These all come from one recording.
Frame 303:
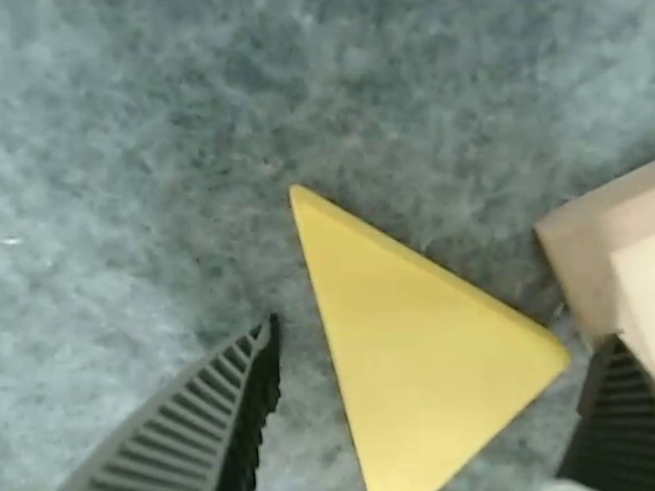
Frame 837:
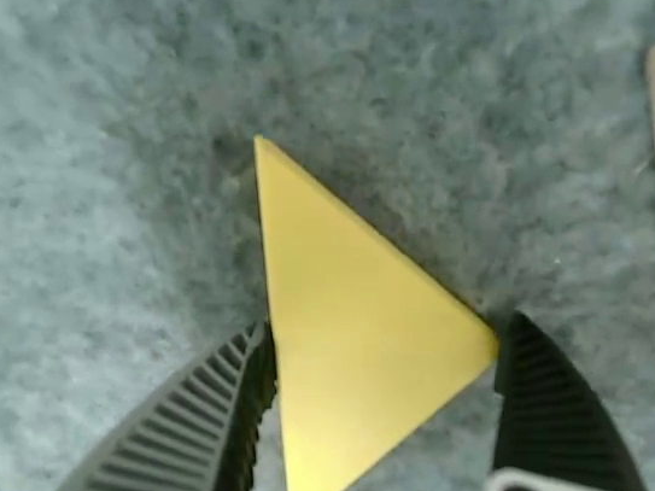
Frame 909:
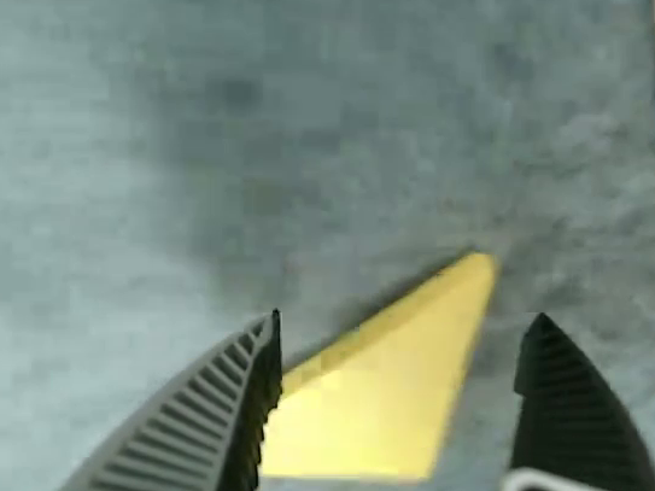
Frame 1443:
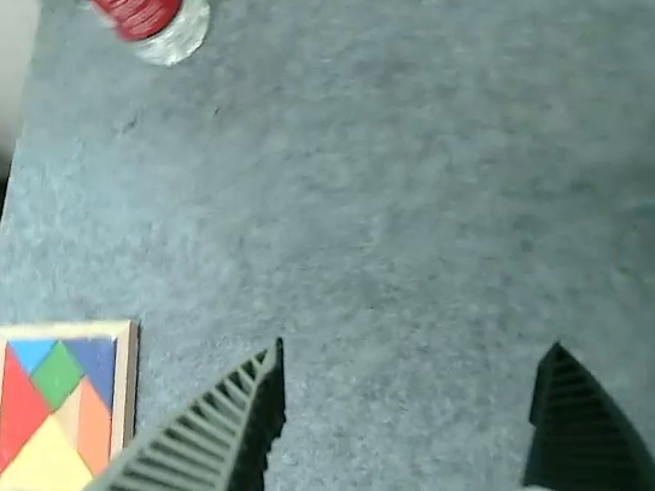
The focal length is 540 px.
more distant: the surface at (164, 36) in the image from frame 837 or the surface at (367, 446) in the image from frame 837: the surface at (367, 446) in the image from frame 837
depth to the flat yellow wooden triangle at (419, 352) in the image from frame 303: 0.118 m
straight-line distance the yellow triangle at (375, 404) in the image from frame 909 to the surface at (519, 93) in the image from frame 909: 0.085 m
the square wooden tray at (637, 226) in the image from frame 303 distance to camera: 0.106 m
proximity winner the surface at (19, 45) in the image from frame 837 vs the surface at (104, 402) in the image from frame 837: the surface at (19, 45) in the image from frame 837
